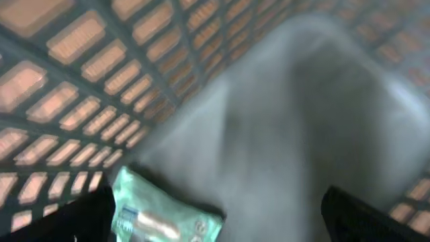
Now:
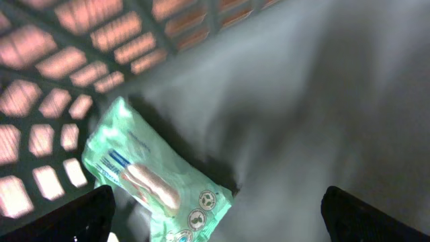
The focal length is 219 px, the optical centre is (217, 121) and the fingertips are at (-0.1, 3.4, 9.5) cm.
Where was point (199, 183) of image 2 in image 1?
[193, 216]
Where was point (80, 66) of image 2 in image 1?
[93, 154]
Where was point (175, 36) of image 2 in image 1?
[152, 116]
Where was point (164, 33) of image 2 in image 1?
[145, 117]
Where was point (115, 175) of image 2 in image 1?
[129, 223]
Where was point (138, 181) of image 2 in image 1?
[146, 224]
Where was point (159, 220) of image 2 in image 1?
out of view
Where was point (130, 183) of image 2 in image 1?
[141, 228]
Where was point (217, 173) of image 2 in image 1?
[205, 205]
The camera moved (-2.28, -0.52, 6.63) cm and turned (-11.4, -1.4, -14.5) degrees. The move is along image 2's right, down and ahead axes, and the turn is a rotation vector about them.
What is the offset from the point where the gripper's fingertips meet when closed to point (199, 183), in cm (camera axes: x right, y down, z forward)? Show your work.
Same point in image 1: (193, 216)
Lens distortion: small
Without the rotation = (193, 216) rotated by (11.4, 1.4, 14.5) degrees = (183, 160)
Shift in y = 160 - 183 = -23 px
Pixels from centre = 160 - 121 = 39 px
Depth = (focal length * move down - pixels from centre * move ahead) / shift = (219 * (-0.52) - 39 * 6.63) / (-23) = (-113.88 - 258.57) / (-23) = -372.45 / (-23) = 16.2 cm
Right of the camera = (x - centre x) * depth / focal length = (199 - 217) * 16.2 / 219 = -1.3 cm
Down from the camera = (y - centre y) * depth / focal length = (183 - 121) * 16.2 / 219 = 4.6 cm
Offset = (right, down, depth) - fingertips = (-1.3, 4.6, 16.2) - (-0.1, 3.4, 9.5) = (-1.2, 1.2, 6.7) cm
Would the fingertips close on that exact spot? no
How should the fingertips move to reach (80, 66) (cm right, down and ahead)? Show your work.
Same point in image 1: (93, 154)
Lens distortion: small
Without the rotation = (93, 154) rotated by (11.4, 1.4, 14.5) degrees = (101, 79)
Shift in x = 101 - 80 = 21 px
Pixels from centre = 101 - 217 = -116 px
Depth = (focal length * move right - pixels from centre * move ahead) / shift = (219 * (-2.28) - (-116) * 6.63) / 21 = (-499.32 - (-769.08)) / 21 = 269.76 / 21 = 12.8 cm
Right of the camera = (x - centre x) * depth / focal length = (80 - 217) * 12.8 / 219 = -8.0 cm
Down from the camera = (y - centre y) * depth / focal length = (66 - 121) * 12.8 / 219 = -3.2 cm
Offset = (right, down, depth) - fingertips = (-8.0, -3.2, 12.8) - (-0.1, 3.4, 9.5) = (-7.9, -6.6, 3.3) cm
Would the fingertips close on that exact spot? no
